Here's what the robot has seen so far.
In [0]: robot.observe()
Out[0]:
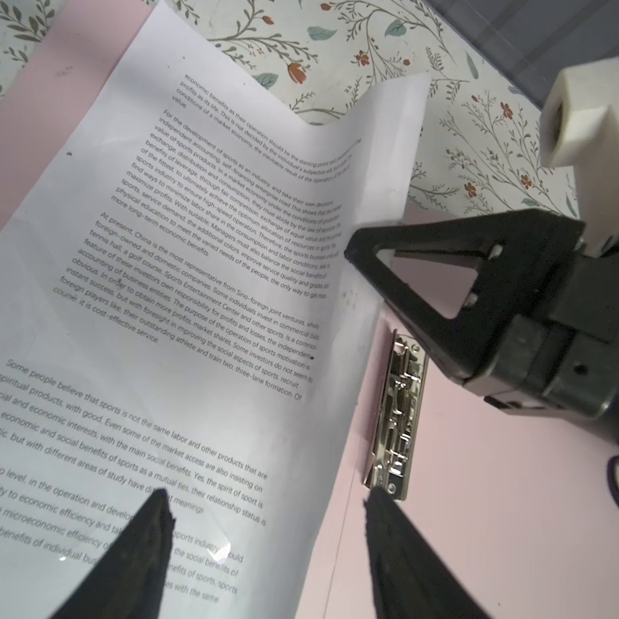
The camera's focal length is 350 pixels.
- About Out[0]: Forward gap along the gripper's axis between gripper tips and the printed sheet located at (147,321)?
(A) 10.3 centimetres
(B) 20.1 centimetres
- (A)
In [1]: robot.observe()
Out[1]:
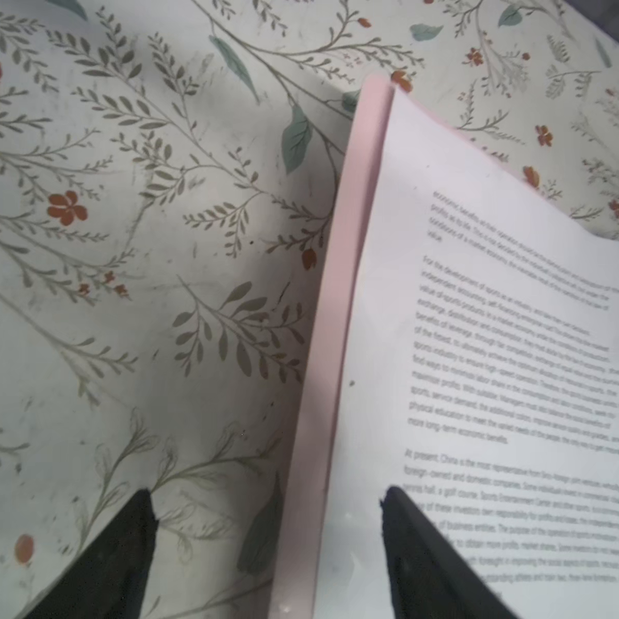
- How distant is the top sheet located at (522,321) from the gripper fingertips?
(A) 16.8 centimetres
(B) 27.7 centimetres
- (A)
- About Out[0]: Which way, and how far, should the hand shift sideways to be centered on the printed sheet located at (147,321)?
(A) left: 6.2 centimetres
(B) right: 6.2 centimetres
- (A)
